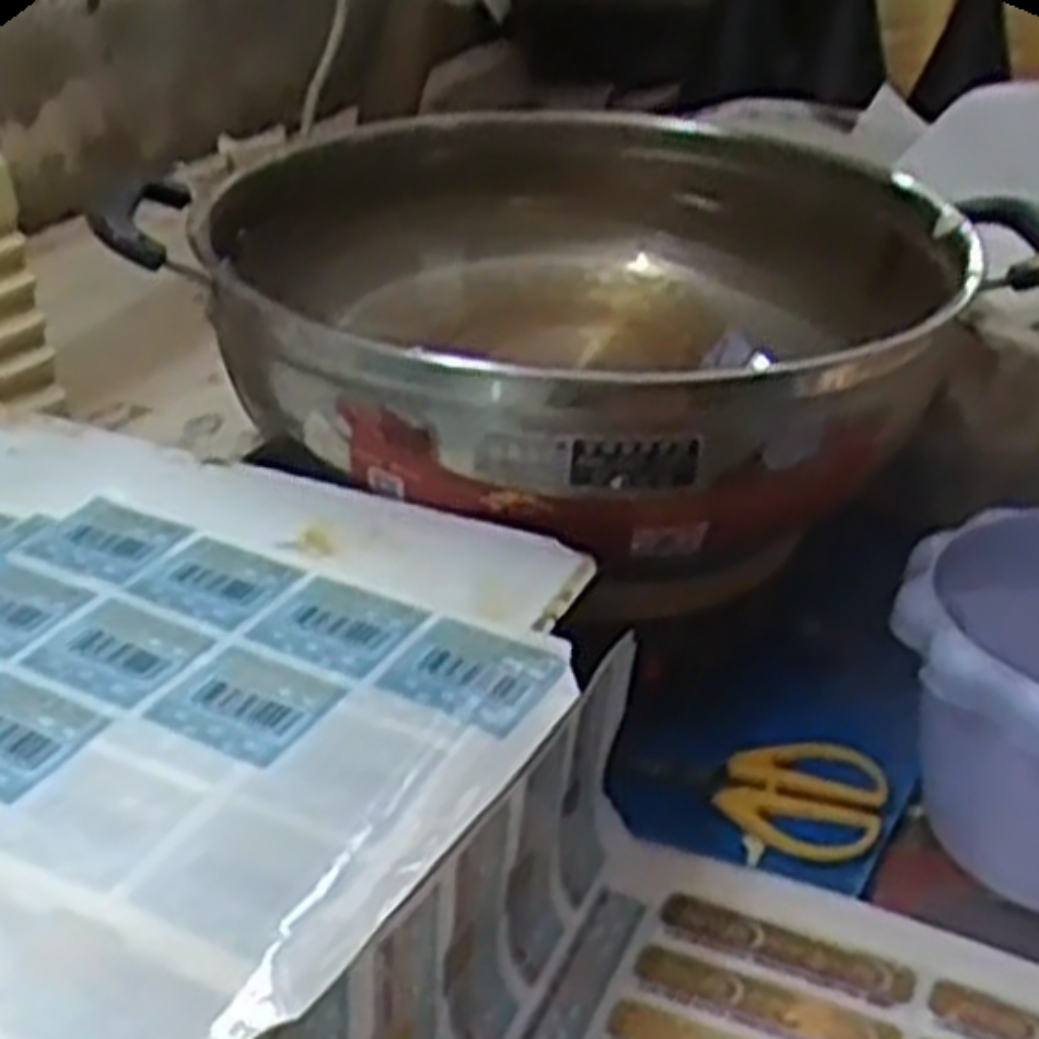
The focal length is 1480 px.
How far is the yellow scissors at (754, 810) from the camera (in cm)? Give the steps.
Edges: (628, 774), (886, 774)
Real size across the line of sight ≈ 10.5 cm
Size in the image = 886 − 628 = 258 px
Depth = focal length × real size ÷ size in the image = 1480 × 10.5 ÷ 258 = 60.2 cm
